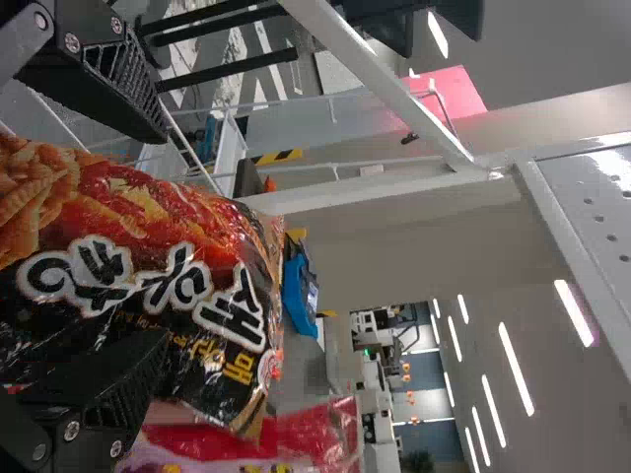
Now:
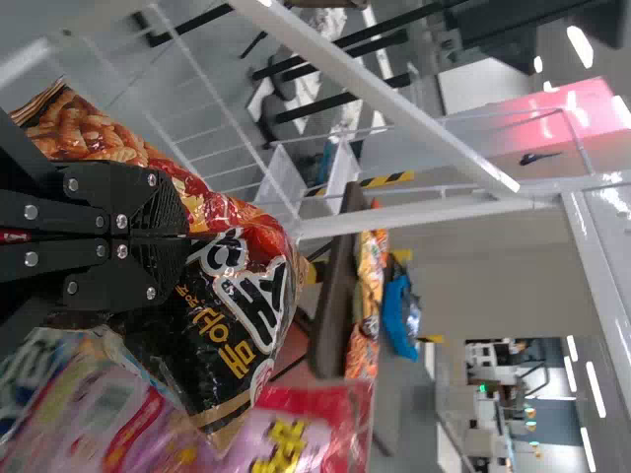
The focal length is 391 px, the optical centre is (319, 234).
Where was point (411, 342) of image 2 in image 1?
[312, 320]
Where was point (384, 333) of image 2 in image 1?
[286, 315]
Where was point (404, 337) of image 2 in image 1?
[306, 316]
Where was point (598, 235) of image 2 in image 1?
[562, 206]
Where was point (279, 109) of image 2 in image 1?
[155, 77]
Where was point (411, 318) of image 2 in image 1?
[310, 297]
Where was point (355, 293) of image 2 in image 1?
hidden
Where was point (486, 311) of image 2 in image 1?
[375, 283]
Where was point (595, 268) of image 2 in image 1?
[567, 241]
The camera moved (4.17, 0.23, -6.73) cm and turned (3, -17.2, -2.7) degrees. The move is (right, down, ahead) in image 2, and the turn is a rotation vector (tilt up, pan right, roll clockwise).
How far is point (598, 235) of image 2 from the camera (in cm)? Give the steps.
In image 1: (562, 206)
Lens distortion: small
With the camera's turn undone = (562, 206) rotated by (-3, 17.2, 2.7) degrees = (770, 240)
Parallax in x = 770 - 598 = 172 px
Pixels from centre = 770 - 319 = 451 px
Depth = (focal length × move right - pixels from centre × move ahead) / parallax = (391 × 4.17 - 451 × (-6.73)) / 172 = (1630.47 - (-3035.23)) / 172 = 4665.7 / 172 = 27.1 cm
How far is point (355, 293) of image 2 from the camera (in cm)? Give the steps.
In image 1: hidden, so can't triangulate
Estimated depth ≈ 123.0 cm
